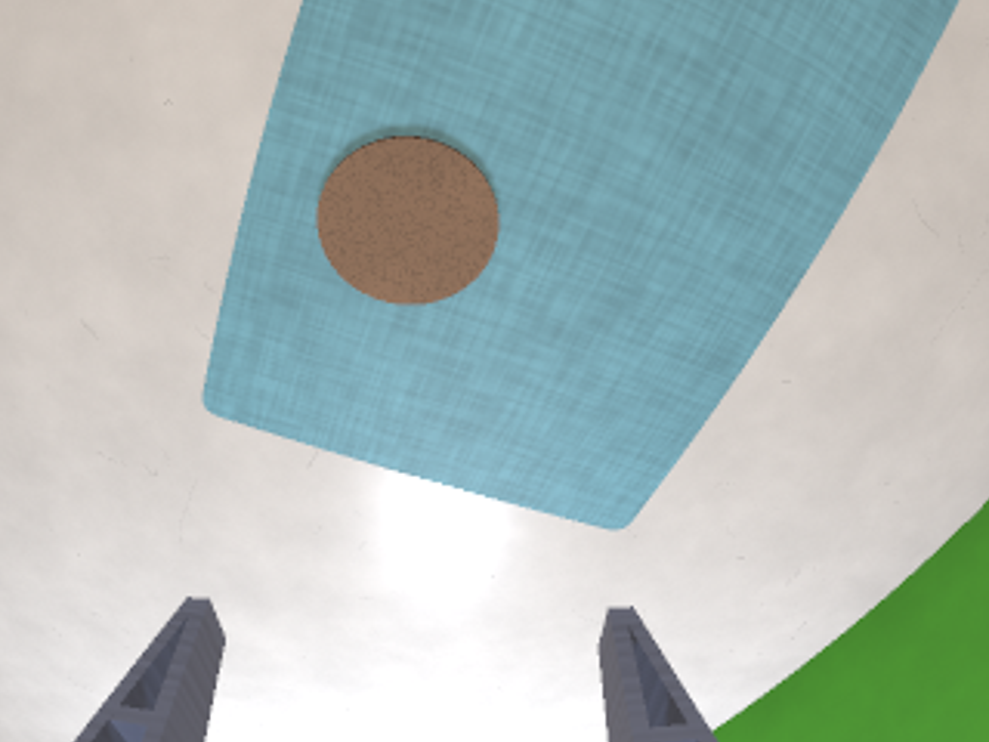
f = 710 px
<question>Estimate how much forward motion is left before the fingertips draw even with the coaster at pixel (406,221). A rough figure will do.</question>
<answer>27cm</answer>
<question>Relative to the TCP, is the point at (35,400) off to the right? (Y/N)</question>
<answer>N</answer>
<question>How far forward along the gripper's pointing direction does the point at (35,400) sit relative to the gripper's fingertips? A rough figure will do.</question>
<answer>27cm</answer>
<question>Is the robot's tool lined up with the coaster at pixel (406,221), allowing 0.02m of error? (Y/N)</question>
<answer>N</answer>
